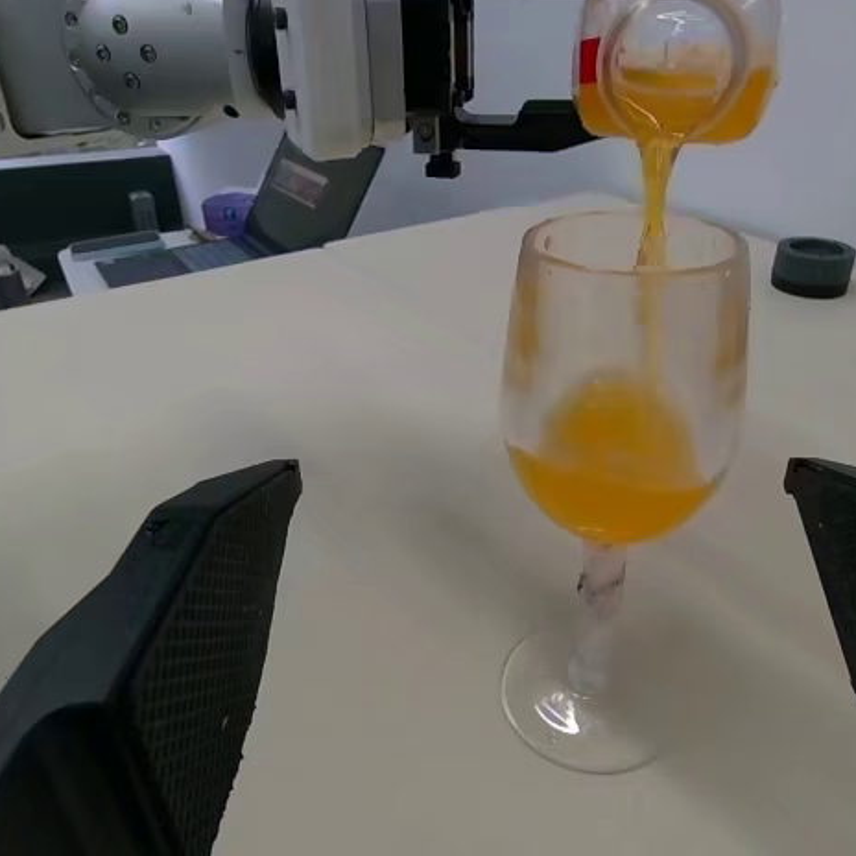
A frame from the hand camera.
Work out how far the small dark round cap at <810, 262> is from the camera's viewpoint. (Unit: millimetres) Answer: 617 mm
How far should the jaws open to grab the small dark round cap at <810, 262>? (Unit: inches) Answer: 2.5 in
